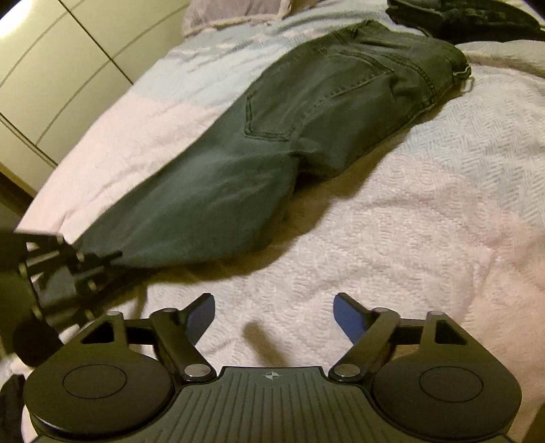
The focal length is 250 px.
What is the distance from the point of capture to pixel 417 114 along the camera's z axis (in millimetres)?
198

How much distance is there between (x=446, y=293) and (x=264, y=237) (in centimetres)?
14.5

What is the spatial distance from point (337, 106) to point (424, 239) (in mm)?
133

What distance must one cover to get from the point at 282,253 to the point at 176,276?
0.111 metres

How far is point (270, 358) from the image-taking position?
16.7 cm

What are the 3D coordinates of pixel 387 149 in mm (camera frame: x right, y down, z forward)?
(107, -80, 202)

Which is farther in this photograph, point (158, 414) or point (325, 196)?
point (325, 196)

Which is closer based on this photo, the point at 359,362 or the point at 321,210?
the point at 359,362

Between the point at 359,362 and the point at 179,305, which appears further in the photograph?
the point at 179,305

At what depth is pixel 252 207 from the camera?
8.12 inches

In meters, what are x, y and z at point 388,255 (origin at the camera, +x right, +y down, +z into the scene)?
(0.084, 0.013, 0.165)

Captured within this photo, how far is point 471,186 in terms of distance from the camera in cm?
15.2

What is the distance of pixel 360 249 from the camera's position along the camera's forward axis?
176mm

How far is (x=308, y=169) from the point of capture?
0.205 meters

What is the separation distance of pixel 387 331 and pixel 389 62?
0.879ft

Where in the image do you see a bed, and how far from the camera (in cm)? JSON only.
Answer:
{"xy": [425, 222], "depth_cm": 16.2}

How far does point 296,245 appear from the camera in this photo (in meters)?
0.200

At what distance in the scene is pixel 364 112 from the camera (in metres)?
0.192
